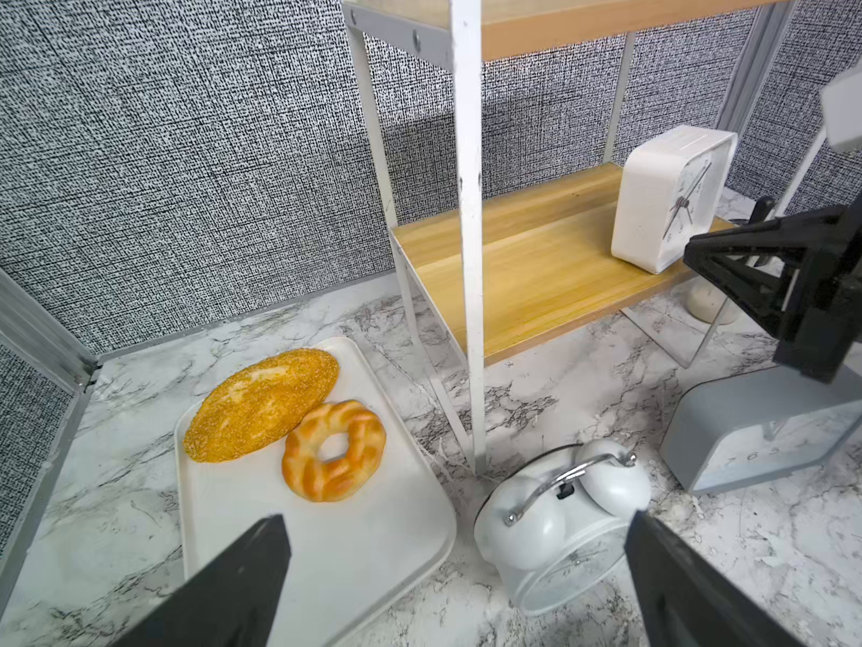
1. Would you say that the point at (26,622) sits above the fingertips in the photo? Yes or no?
No
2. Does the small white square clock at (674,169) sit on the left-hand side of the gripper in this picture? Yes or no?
No
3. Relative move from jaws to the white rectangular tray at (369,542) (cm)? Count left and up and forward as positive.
(+7.2, -21.5, +14.3)
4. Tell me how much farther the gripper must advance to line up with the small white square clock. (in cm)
19.9
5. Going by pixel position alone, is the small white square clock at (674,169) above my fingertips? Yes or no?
Yes
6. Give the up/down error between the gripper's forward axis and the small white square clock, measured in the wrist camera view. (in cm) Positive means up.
+6.8
